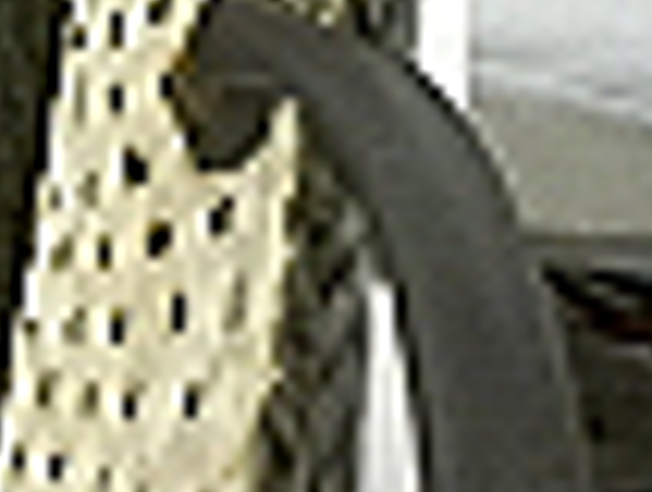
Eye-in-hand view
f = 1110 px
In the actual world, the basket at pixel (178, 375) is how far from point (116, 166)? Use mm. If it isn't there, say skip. About 62 millimeters apart.
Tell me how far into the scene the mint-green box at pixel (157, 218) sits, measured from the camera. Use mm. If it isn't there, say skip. skip
